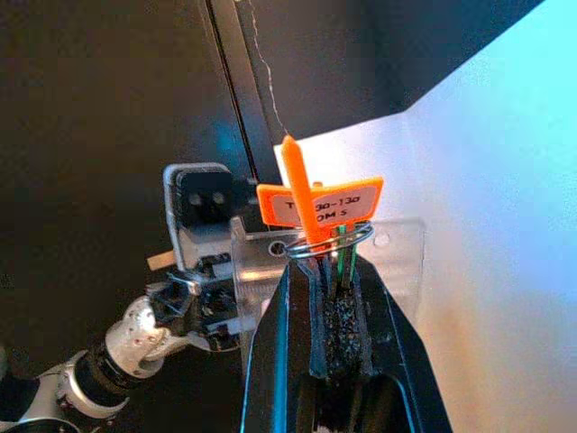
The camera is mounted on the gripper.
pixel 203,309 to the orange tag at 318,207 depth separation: 159 millimeters.
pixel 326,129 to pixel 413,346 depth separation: 601 millimeters.
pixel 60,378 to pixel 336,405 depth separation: 262 millimeters.
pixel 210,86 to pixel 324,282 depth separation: 620 millimeters.
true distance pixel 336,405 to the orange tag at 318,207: 40 millimeters.
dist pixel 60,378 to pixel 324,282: 353 millimeters.
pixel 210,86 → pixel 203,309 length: 561 millimeters.
